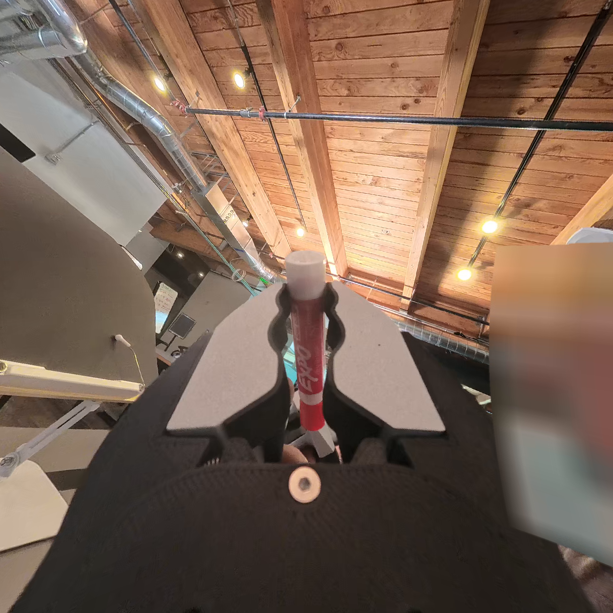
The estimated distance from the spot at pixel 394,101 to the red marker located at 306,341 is 9 ft.
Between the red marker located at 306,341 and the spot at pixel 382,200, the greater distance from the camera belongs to the spot at pixel 382,200.
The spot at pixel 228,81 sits 9 ft from the camera.
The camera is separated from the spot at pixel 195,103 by 9 ft.
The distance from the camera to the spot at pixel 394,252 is 13 ft.
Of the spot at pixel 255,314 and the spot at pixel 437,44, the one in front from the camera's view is the spot at pixel 255,314.
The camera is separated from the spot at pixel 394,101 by 7 ft.
